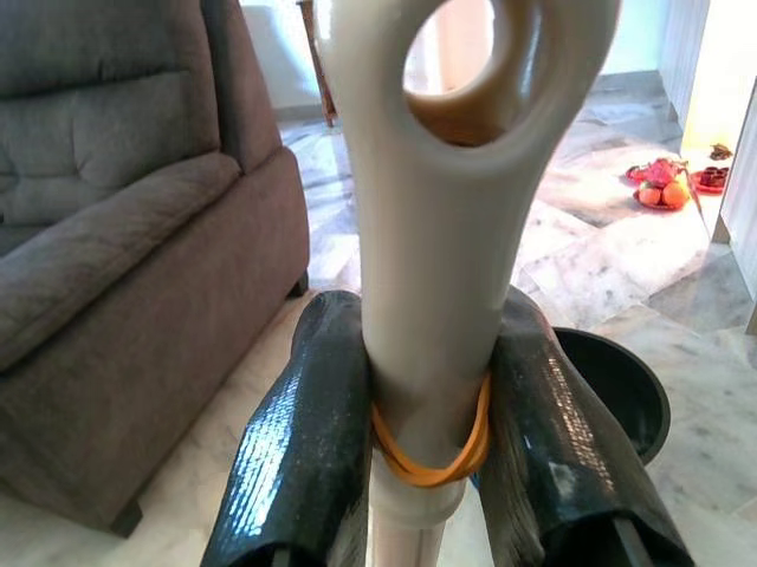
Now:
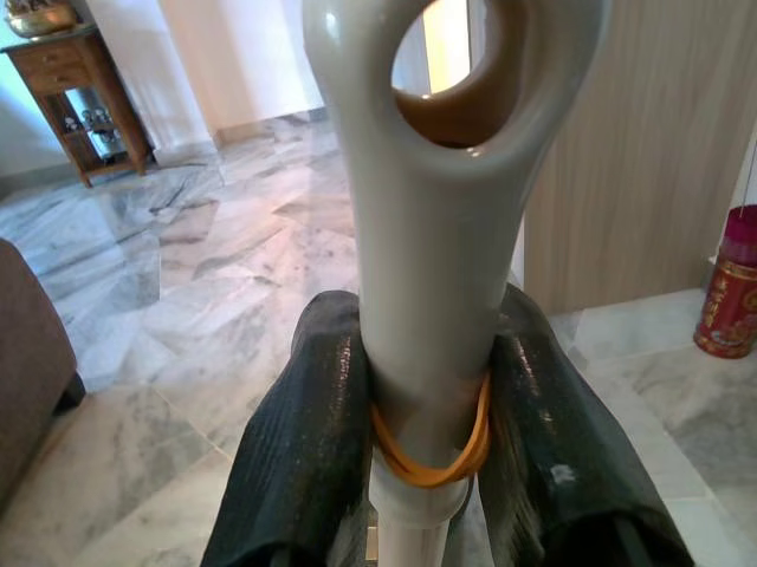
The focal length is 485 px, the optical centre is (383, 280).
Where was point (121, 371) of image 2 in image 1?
[336, 279]
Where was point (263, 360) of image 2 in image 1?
hidden
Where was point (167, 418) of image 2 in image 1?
hidden
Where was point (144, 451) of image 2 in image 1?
hidden
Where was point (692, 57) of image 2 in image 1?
out of view
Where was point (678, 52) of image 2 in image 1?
out of view
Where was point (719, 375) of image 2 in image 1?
out of view
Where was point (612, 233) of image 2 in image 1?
out of view
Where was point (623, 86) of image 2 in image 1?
out of view
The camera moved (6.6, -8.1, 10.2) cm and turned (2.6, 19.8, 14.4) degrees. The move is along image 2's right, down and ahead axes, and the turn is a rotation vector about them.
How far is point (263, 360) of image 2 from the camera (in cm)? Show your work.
Match in image 1: hidden, so can't triangulate
Depth ≈ 125.1 cm
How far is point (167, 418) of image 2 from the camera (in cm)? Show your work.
Match in image 1: hidden, so can't triangulate
Depth ≈ 114.6 cm
